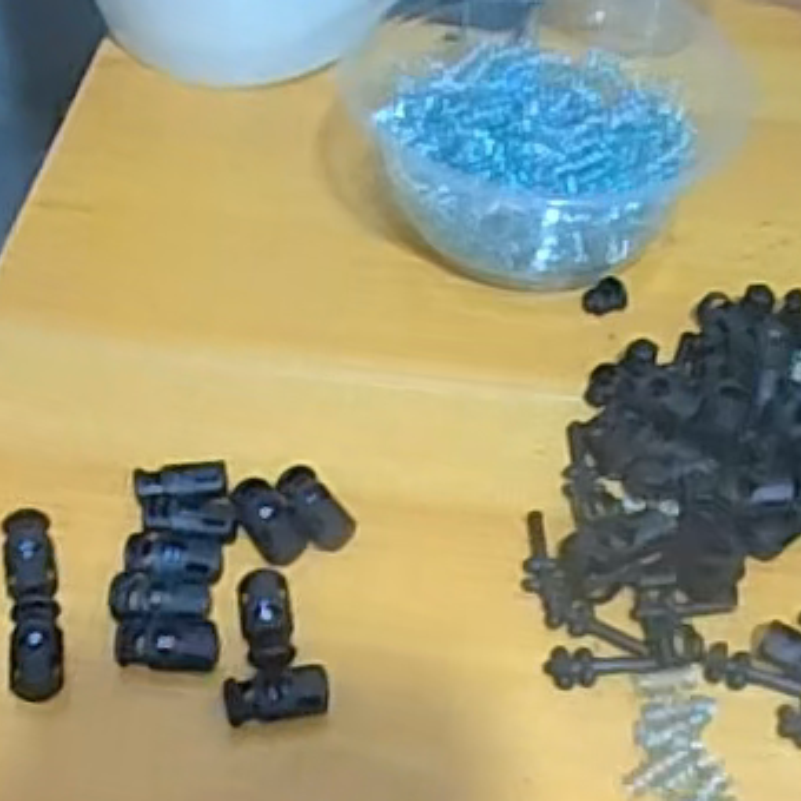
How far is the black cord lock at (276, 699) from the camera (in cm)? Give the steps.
Edge pixels: (224, 703), (329, 686)
Actual span ≈ 2.8 cm
Span in the image = √((329 - 224)² + (703 - 686)²) = 106 px
Focal length ≈ 1330 px
Distance from the camera = focal length × actual span / span in the image = 1330 × 2.8 / 106 = 35.1 cm
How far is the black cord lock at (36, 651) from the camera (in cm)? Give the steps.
Edge pixels: (36, 599), (36, 702)
Actual span ≈ 2.7 cm
Span in the image = 702 - 599 = 103 px
Distance from the camera = focal length × actual span / span in the image = 1330 × 2.7 / 103 = 34.9 cm
